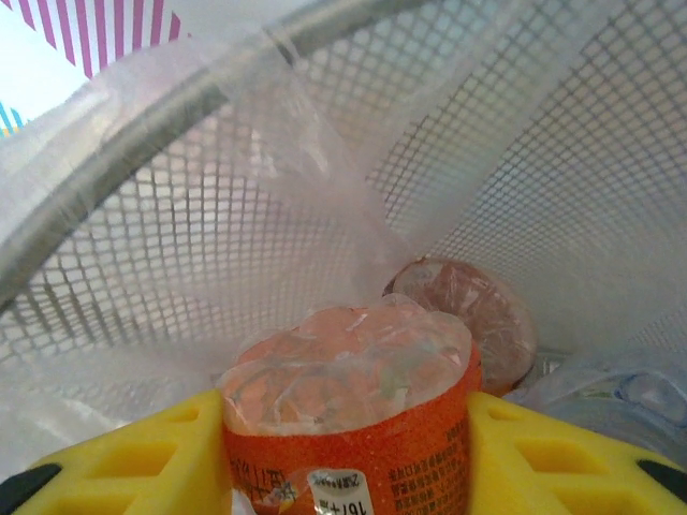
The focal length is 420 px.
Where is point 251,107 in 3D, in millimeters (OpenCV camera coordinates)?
(-16, -28, 79)

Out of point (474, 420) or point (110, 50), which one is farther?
point (110, 50)

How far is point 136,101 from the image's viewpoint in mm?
81

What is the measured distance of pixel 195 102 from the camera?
79 mm

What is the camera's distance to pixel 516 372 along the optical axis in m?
0.132

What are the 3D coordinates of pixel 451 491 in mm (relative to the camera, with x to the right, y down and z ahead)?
(21, 43, 78)

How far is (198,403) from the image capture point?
0.275 feet

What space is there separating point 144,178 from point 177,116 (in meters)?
0.014

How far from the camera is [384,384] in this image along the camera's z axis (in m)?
0.075

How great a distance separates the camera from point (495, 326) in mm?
129

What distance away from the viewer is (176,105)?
0.259 ft

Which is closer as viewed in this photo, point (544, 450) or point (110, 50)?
point (544, 450)

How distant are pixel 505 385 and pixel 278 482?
0.088 metres

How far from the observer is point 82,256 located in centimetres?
8.3

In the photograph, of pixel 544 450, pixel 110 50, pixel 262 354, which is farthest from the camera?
pixel 110 50

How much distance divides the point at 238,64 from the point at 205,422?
0.218ft

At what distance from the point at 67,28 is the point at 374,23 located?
0.725 ft
